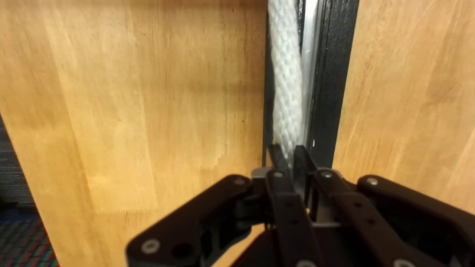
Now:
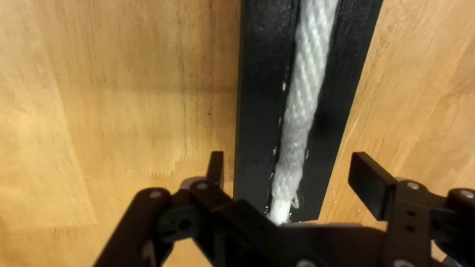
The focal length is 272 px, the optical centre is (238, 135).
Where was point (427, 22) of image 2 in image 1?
[399, 51]
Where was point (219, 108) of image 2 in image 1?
[250, 117]
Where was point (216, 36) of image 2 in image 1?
[249, 66]
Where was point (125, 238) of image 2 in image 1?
on the gripper
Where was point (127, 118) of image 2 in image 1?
[186, 125]
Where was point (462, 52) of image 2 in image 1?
[431, 71]
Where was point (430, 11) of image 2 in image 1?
[400, 43]
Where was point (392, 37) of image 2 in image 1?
[374, 62]
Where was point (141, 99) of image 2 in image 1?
[196, 111]
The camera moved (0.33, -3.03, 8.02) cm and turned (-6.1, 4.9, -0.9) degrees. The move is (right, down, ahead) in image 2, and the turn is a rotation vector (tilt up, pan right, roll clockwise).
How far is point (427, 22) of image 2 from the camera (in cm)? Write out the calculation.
In image 1: (399, 51)
Lens distortion: small
With the camera's turn undone = (399, 51) rotated by (6.1, -4.9, 0.9) degrees = (376, 25)
Parallax in x = 376 - 427 = -51 px
Pixels from centre = 376 - 238 = 138 px
Depth = (focal length * move right - pixels from centre * move ahead) / parallax = (272 * 0.33 - 138 * 8.02) / (-51) = (89.76 - 1106.76) / (-51) = -1017 / (-51) = 19.9 cm
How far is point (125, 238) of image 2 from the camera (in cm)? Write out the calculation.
In image 1: it moves with the camera, so can't triangulate
Depth by eye ≈ 8.6 cm
